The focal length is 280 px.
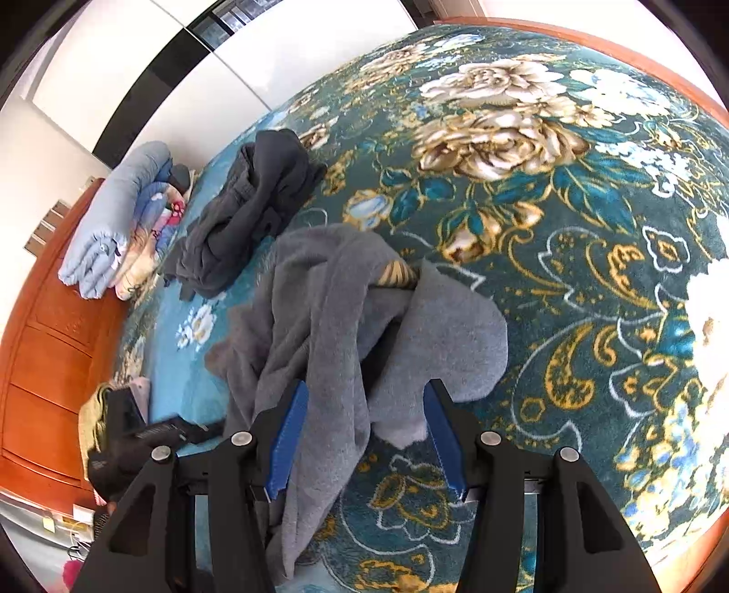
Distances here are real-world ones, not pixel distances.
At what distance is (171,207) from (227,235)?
98.0 centimetres

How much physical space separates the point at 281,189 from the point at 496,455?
43.3cm

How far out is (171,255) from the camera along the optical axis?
0.652 metres

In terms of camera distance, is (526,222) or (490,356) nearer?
(490,356)

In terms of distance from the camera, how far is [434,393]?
0.102 m

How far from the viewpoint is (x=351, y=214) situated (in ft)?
1.132

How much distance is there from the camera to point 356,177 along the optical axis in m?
0.379

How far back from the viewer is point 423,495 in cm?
16.7

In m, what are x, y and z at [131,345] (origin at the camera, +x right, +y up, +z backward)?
(-0.828, -0.111, -0.743)

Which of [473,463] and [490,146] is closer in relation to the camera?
[473,463]

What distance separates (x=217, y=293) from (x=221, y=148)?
1461mm

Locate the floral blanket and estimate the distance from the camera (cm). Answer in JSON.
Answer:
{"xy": [570, 205], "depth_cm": 18.9}

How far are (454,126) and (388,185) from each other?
0.141 meters

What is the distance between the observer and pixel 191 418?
0.365 metres

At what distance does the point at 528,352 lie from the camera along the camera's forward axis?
0.558ft

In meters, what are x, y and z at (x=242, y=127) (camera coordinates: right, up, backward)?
(-0.730, 1.120, -1.292)

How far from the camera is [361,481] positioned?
19.5 cm
